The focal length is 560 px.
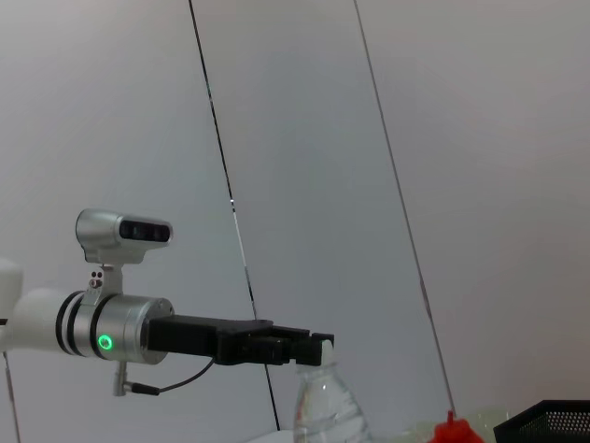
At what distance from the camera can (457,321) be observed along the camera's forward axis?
2.262 ft

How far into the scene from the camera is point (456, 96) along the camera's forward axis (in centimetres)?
65.8

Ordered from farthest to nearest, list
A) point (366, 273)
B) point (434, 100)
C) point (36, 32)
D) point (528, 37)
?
point (36, 32), point (366, 273), point (434, 100), point (528, 37)

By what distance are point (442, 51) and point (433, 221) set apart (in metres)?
0.20

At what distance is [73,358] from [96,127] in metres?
0.37

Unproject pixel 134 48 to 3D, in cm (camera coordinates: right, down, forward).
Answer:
(-28.3, -30.6, 101.2)

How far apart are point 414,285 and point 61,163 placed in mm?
578

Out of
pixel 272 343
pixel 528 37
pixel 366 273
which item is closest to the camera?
pixel 272 343

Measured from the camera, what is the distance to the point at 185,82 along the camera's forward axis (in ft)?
3.45

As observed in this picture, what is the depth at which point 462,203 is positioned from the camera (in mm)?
665

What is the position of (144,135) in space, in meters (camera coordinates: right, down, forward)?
(-0.261, -0.148, 0.988)

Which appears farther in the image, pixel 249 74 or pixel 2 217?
pixel 249 74

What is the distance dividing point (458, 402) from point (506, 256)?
0.20 m

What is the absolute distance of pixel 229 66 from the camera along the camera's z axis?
1.03m

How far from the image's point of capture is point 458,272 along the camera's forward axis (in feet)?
2.23

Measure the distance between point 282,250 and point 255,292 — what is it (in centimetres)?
12.2

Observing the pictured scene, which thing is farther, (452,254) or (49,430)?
(49,430)

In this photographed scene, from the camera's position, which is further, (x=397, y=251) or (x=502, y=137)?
(x=397, y=251)

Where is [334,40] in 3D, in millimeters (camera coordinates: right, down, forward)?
(57, -259, 813)

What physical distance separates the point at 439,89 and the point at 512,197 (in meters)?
0.16

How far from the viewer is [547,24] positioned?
1.853 ft

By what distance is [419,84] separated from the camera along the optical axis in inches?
27.53

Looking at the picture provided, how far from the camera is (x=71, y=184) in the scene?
0.90 meters
